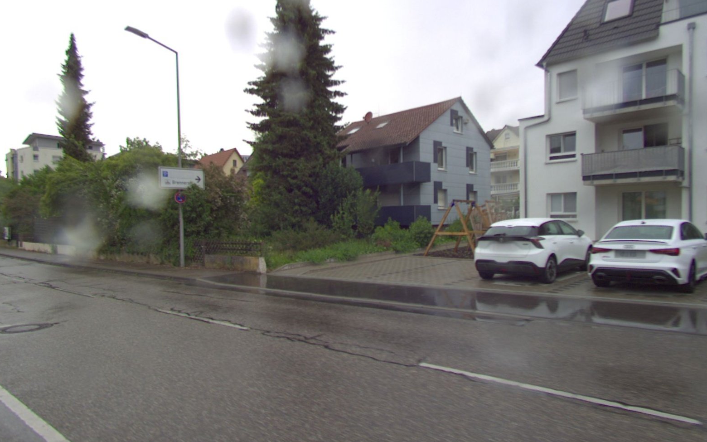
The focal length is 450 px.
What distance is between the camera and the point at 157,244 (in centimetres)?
1905

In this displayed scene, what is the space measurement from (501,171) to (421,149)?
31.8m

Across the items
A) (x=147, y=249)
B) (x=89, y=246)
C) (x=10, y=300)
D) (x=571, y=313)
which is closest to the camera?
(x=571, y=313)

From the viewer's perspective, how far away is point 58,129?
114 ft

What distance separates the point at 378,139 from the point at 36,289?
2286 centimetres

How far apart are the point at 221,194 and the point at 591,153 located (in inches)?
656

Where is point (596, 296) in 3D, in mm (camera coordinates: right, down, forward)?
(4764, 1442, 9071)

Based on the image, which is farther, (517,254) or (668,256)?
(517,254)

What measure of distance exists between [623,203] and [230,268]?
58.8 ft

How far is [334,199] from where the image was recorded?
22.7 meters

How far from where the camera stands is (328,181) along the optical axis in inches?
888

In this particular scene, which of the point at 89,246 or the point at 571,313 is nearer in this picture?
the point at 571,313

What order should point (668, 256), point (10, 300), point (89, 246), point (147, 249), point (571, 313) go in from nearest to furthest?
point (668, 256)
point (571, 313)
point (10, 300)
point (147, 249)
point (89, 246)

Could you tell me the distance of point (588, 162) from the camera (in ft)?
65.0

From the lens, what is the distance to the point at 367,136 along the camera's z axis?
33.1m

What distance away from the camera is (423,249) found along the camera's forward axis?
2135cm

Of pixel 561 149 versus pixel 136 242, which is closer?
pixel 136 242

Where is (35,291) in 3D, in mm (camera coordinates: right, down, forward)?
(-8853, 1897, 12207)

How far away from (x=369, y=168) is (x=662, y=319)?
22814mm

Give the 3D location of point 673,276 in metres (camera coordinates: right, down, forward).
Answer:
(5.98, 1.01, 8.67)

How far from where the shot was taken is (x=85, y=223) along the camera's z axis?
79.8ft

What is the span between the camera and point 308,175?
76.8 ft

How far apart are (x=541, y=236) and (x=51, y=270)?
19866 mm
